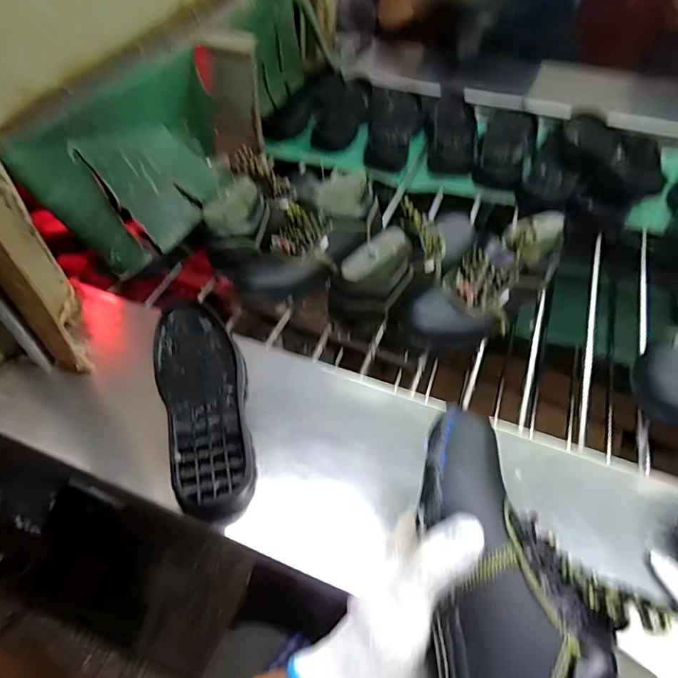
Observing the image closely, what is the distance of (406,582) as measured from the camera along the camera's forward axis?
27.3 cm

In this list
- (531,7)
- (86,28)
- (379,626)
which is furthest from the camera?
(531,7)

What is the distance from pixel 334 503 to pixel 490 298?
343 millimetres

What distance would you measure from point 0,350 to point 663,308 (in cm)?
97.2

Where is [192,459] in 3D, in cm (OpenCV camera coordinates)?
(-16.0, 13.1, 47.1)

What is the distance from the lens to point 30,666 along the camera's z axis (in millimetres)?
850

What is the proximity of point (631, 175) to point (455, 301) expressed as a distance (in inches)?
16.72

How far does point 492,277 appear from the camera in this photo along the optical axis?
623mm

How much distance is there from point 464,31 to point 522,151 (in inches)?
13.96

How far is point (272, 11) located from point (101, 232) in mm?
636

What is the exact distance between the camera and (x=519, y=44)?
1289 millimetres

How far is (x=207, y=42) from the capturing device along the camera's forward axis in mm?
719

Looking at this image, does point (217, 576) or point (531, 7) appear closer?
point (217, 576)

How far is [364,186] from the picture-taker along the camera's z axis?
0.732 m

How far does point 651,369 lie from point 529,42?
114.0 centimetres

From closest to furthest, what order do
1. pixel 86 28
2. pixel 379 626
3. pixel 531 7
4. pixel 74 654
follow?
pixel 379 626
pixel 86 28
pixel 74 654
pixel 531 7

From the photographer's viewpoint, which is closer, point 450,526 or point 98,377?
point 450,526

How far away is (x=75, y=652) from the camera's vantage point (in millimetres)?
894

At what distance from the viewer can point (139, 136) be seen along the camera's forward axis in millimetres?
647

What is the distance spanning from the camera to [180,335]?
593 mm

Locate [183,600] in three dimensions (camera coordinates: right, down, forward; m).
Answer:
(-0.363, 0.604, 0.990)

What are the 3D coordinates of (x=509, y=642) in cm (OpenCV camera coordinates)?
(9.5, 17.2, 25.6)

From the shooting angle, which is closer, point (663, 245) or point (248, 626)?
point (248, 626)
